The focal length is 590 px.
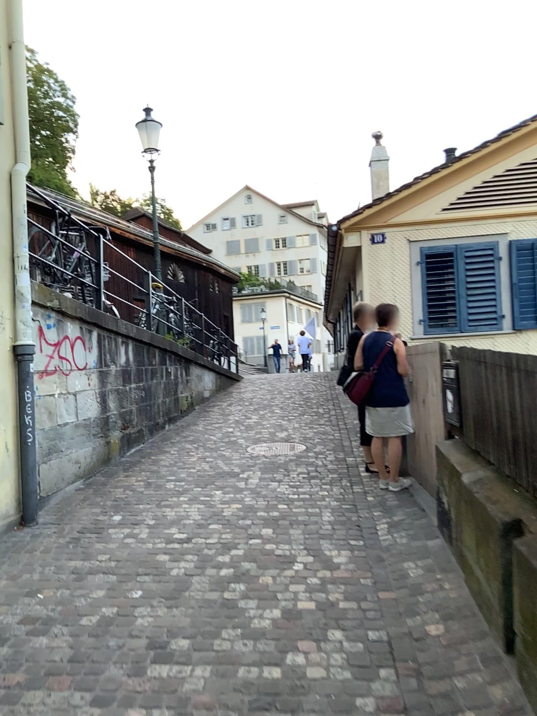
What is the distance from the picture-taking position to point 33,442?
466 centimetres

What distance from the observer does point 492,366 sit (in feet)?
9.44

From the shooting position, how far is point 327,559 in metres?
3.63

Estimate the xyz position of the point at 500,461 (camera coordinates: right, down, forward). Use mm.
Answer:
(1131, 540, 2879)

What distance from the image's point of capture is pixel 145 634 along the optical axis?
2803 mm

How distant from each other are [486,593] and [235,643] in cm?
116

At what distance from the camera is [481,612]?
2770 millimetres

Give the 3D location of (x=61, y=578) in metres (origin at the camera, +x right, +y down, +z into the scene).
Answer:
(-1.19, 1.32, 3.44)

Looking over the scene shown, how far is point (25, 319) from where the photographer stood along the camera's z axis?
4.55 m

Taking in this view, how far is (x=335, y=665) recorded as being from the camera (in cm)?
253

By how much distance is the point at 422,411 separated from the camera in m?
4.52

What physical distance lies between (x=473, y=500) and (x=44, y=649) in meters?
2.09

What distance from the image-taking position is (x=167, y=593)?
323cm

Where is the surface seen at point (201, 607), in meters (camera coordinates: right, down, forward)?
(-0.34, 1.32, 3.06)

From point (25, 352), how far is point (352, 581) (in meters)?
2.93
